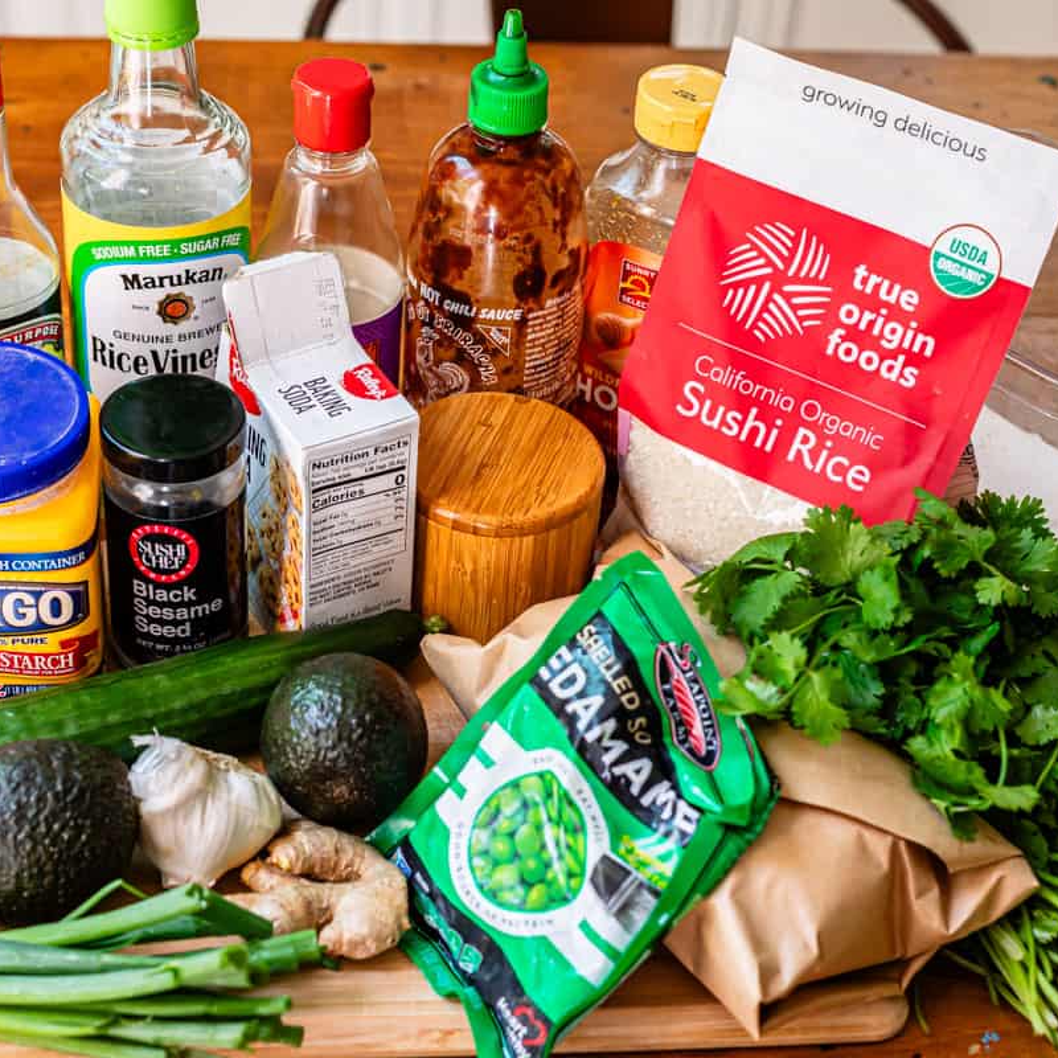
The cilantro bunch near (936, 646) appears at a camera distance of 91.3 cm.
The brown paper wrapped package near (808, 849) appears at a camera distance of 88.8 cm.
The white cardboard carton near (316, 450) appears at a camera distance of 94.7 cm.
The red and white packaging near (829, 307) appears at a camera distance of 97.9 cm.
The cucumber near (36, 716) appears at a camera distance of 93.7 cm.
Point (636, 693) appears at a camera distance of 91.7 cm.
